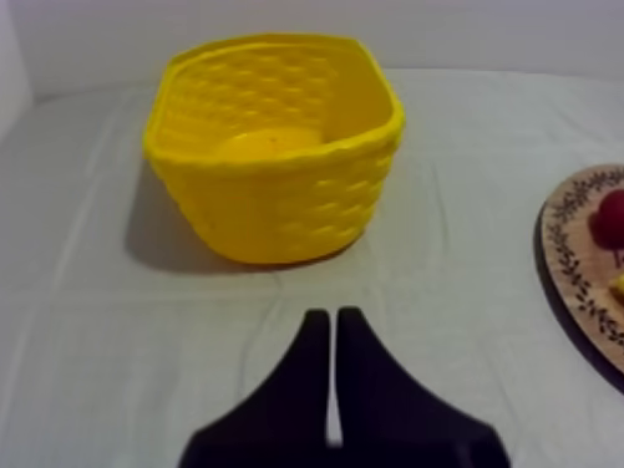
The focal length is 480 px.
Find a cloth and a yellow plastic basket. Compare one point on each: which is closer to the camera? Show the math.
Cloth: at (97, 335), depth ≈ 33.9 cm
Yellow plastic basket: at (275, 126), depth ≈ 51.5 cm
Comparison: 33.9 < 51.5
Closer: cloth
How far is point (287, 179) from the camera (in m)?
0.312
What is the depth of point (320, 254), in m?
0.384
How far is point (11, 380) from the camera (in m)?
0.303
